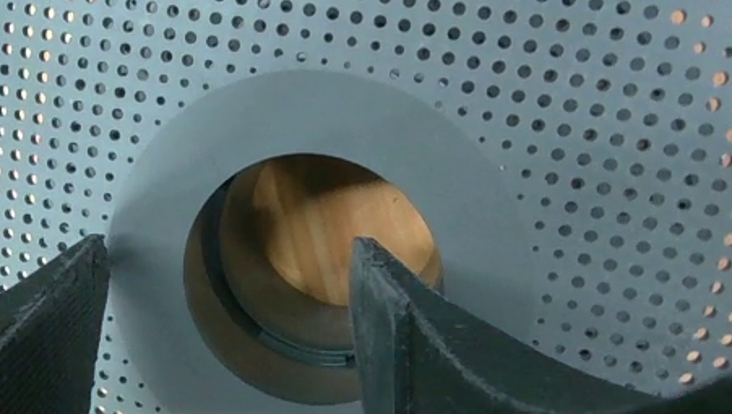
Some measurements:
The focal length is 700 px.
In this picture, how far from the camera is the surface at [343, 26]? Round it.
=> Around 13 cm.
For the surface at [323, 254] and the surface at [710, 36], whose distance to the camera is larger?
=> The surface at [323, 254].
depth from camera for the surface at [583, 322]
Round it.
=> Around 14 cm.
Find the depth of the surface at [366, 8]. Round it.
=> Around 13 cm.
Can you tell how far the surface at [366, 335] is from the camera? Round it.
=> Around 13 cm.
